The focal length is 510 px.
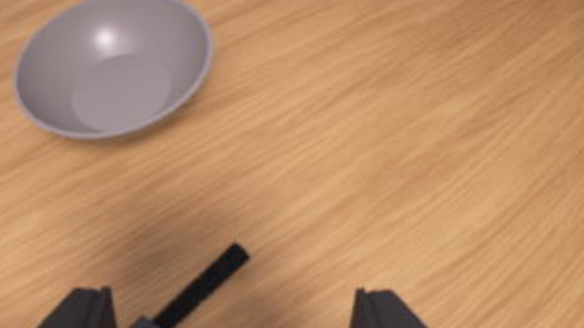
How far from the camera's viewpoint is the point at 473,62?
33.4 centimetres

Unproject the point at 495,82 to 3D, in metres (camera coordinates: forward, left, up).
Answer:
(0.324, -0.139, 0.055)

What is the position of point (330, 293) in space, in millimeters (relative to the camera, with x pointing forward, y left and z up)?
(239, -19, -62)

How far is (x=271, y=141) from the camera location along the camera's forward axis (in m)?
0.286

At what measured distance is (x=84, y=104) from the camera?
0.947 feet

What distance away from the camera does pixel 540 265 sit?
0.825 ft

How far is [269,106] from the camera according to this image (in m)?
0.300

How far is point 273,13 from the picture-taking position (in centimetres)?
34.7

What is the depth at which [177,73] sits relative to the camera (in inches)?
11.87

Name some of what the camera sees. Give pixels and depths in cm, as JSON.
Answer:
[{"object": "bowl", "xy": [112, 65], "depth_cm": 30.7}, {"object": "bolt", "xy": [186, 302], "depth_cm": 21.7}]

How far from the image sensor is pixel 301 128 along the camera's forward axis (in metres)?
0.292
